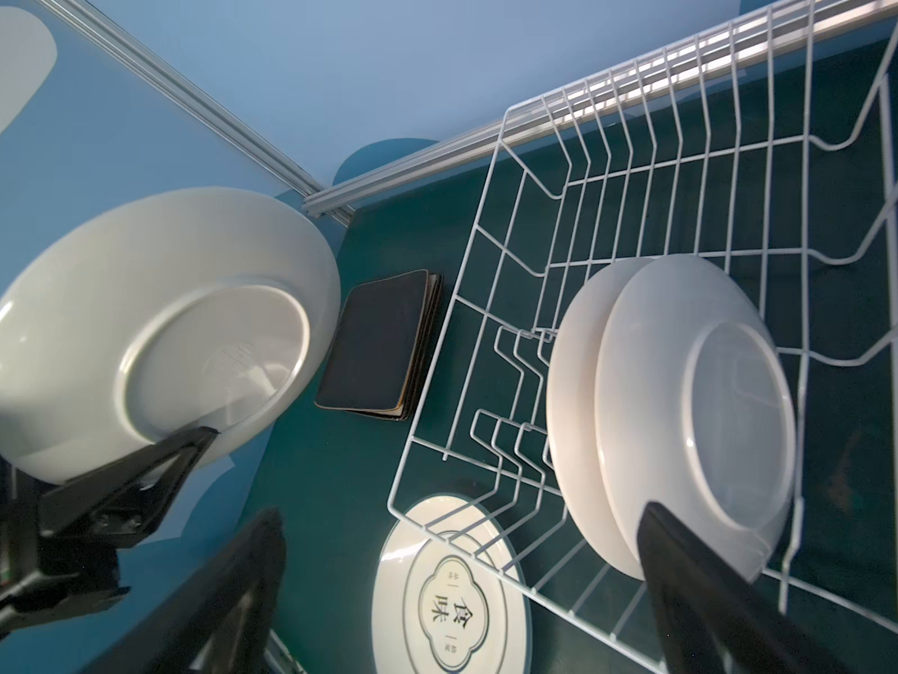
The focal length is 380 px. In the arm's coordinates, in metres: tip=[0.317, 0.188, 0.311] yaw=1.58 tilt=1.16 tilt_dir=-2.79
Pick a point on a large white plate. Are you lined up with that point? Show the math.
Large white plate: at (575, 356)
Going straight down, the gripper lands at: (680, 552)
Error right in the picture: about 0.002 m
Error up in the picture: about 0.089 m
Picture right, in the arm's axes = (cos(yaw), sin(yaw)) = (cos(1.58), sin(1.58)) = (-0.009, 1.000)
Picture up, in the arm's axes = (-sin(yaw), cos(yaw)) = (-1.000, -0.009)
Move = error right * picture right + error up * picture up = 0.002 * (-0.009, 1.000) + 0.089 * (-1.000, -0.009) = (-0.089, 0.001) m
Target = tip + move = (0.317, 0.188) + (-0.089, 0.001) = (0.228, 0.189) m
Distance to move = sqrt((-0.089)^2 + 0.001^2) = 0.089 m
Lined up (within 0.02 m)? 0.089 >= 0.02, so no
